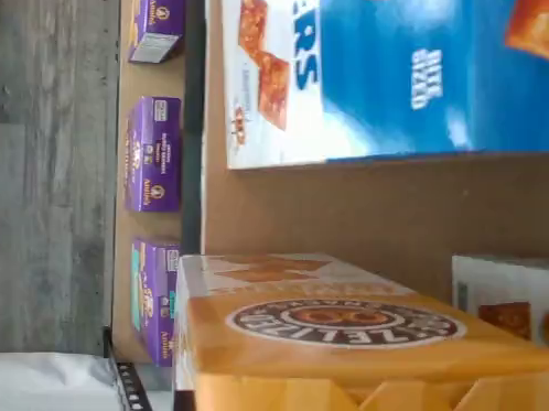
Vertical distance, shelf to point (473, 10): 21 centimeters.
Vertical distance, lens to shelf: 33 centimeters.
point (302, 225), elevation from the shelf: 0 centimeters.
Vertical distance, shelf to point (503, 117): 21 centimeters.
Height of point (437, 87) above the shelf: 20 centimeters.
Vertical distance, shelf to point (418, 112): 19 centimeters.
